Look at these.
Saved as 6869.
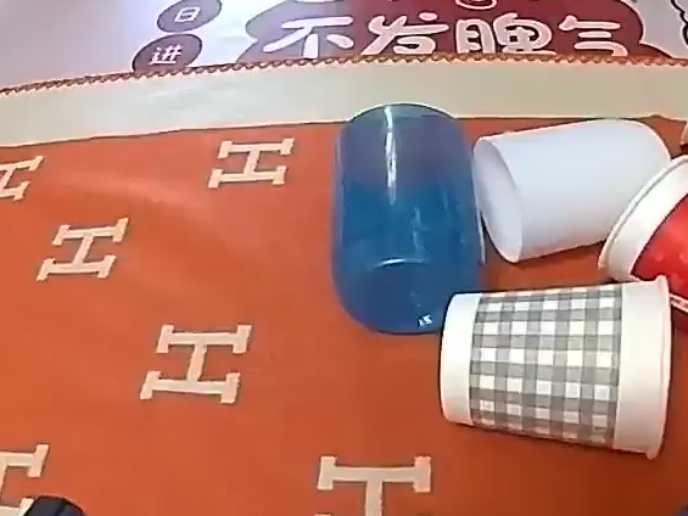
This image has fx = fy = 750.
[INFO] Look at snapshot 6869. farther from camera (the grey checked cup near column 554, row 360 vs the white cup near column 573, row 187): The white cup
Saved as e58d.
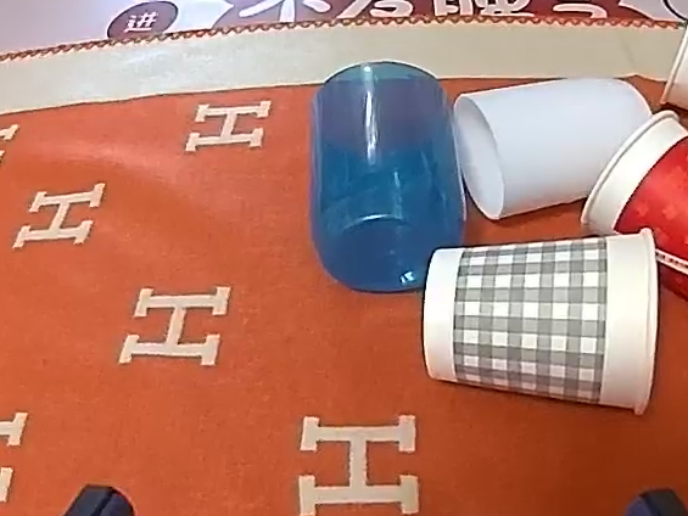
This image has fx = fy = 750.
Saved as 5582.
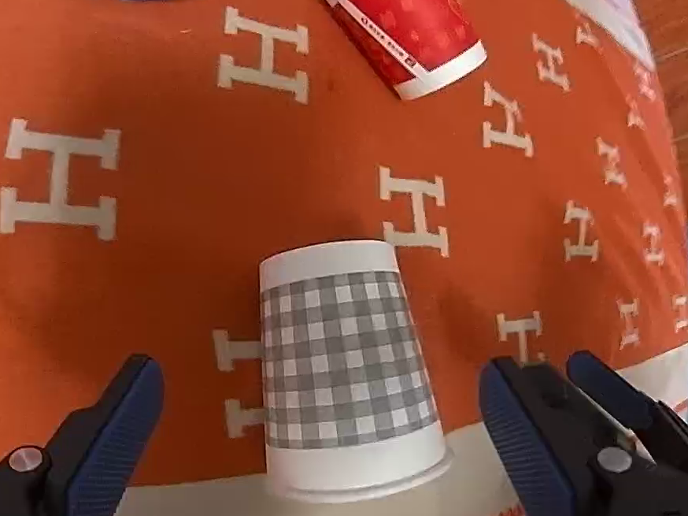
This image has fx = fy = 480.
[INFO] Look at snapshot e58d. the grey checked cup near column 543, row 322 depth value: 272 mm
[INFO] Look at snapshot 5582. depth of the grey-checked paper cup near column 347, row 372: 153 mm
